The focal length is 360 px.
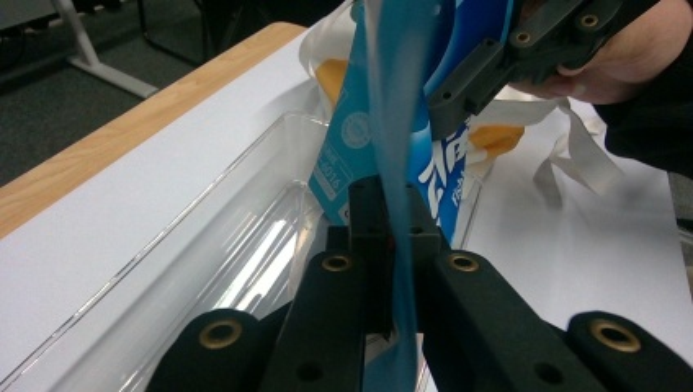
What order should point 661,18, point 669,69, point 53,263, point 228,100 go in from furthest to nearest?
point 228,100 > point 53,263 > point 669,69 > point 661,18

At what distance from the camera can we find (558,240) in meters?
0.314

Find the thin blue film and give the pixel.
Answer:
(401, 270)

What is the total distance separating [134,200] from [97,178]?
0.152ft

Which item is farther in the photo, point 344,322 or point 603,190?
point 603,190

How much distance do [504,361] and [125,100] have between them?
1.696 metres

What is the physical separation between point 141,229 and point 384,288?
0.274 m

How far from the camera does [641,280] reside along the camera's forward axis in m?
0.294

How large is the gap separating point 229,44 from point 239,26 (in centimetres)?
8.2

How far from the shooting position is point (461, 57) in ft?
0.466

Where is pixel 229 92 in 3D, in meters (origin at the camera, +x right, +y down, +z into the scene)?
(-0.143, -0.127, 0.433)

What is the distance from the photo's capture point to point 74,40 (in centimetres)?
143.1

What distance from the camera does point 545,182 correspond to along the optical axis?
0.365 m

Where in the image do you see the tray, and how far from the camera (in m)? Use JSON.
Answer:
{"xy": [203, 245], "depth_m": 0.282}

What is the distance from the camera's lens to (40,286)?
0.248 m

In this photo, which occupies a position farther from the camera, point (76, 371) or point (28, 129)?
point (28, 129)

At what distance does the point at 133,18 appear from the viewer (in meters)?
1.891

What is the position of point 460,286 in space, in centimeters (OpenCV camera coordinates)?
(2.1, 1.7, 6.6)

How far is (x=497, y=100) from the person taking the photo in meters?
0.267
